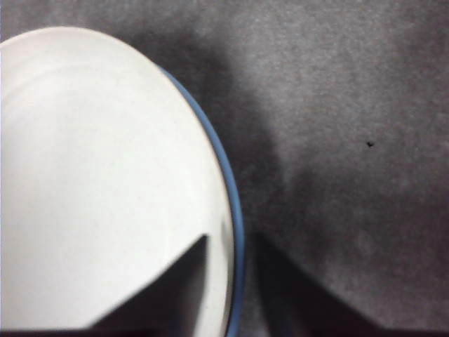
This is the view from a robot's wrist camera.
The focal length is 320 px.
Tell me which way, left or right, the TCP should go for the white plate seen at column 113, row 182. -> left
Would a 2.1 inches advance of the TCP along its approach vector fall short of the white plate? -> nope
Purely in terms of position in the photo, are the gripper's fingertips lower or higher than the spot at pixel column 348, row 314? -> higher
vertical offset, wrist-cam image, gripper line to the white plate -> 0.3 inches up
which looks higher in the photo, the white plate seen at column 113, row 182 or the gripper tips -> the white plate seen at column 113, row 182
